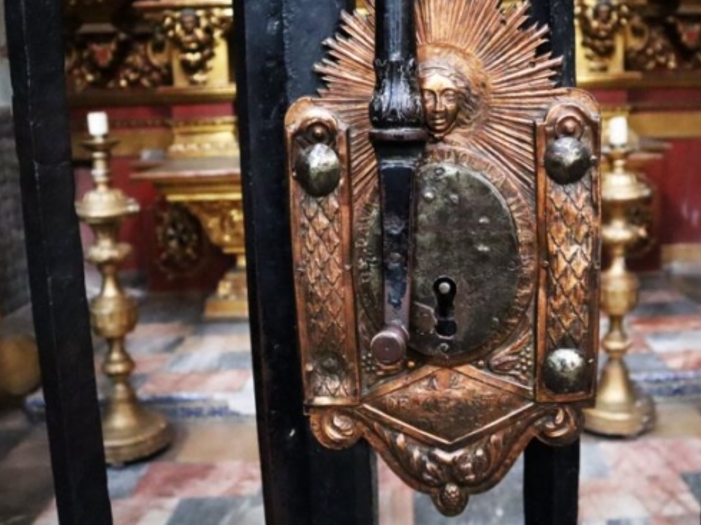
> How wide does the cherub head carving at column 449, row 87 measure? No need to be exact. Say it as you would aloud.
Forty-five millimetres
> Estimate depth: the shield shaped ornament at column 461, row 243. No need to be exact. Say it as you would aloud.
Nine hundred ten millimetres
